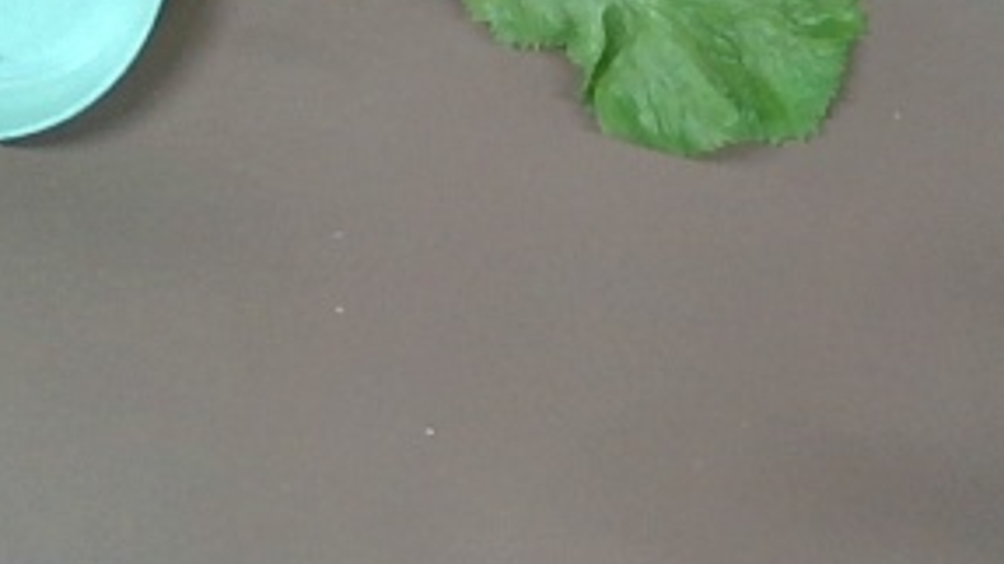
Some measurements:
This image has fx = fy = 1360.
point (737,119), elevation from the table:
0.6 inches.
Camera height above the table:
20.8 inches.
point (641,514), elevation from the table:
0.0 inches.
